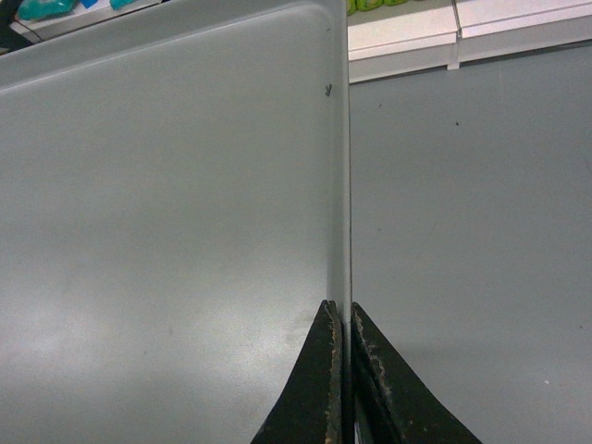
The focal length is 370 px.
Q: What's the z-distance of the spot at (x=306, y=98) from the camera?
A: About 0.145 m.
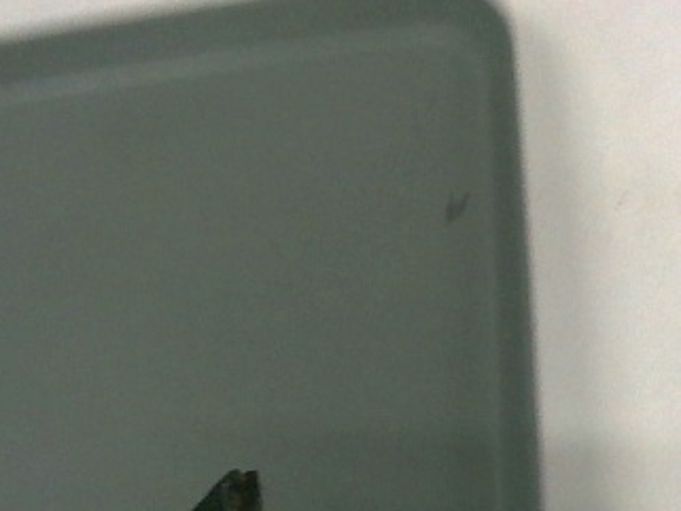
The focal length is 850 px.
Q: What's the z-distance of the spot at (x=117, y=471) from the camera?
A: About 0.197 m.
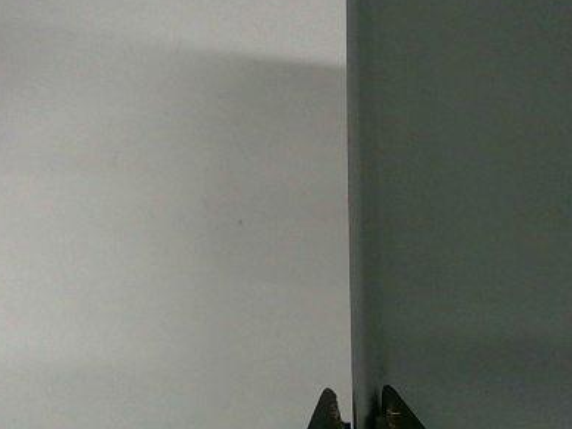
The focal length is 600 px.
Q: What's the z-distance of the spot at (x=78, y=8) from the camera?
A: About 0.327 m.
